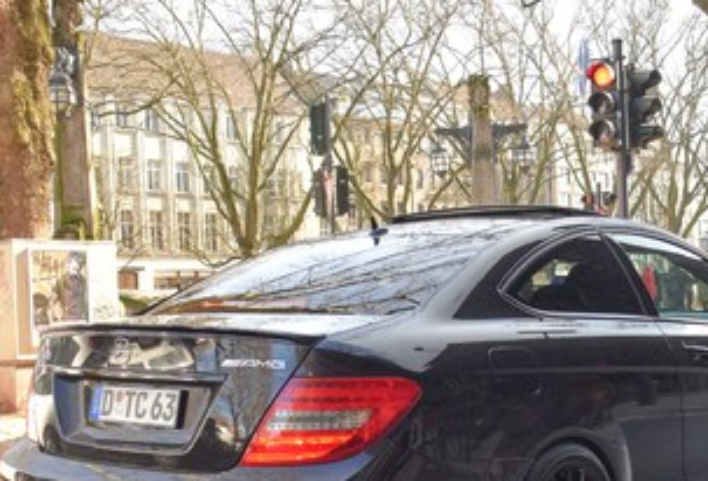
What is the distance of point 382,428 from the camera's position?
348 centimetres

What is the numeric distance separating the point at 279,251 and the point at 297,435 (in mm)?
1752

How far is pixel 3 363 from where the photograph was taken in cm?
1193

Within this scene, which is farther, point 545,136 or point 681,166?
point 681,166

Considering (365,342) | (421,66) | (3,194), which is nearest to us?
(365,342)

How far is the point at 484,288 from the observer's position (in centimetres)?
409

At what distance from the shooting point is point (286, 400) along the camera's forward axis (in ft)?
11.5

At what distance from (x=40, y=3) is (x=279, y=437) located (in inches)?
495

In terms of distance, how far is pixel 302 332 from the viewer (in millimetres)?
3622

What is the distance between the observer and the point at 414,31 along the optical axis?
35716 millimetres

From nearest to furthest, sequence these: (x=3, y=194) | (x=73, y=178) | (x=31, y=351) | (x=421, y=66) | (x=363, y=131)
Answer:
(x=31, y=351) → (x=3, y=194) → (x=73, y=178) → (x=421, y=66) → (x=363, y=131)

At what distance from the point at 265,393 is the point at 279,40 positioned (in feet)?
108

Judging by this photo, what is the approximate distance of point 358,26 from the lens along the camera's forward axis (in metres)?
34.9

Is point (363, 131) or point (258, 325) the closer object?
point (258, 325)

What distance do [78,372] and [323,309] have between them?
902 millimetres

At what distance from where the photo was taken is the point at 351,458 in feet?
11.3

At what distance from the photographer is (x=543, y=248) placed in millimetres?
4459

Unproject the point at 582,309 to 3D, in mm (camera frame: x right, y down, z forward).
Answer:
(884, 265, 4472)

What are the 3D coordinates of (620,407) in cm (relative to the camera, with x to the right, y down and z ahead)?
(100, 62, 431)

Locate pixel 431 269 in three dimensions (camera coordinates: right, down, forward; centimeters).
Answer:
(28, 11, 421)

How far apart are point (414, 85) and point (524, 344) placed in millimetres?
34074

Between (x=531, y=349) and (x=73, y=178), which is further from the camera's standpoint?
(x=73, y=178)

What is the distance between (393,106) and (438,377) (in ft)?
118
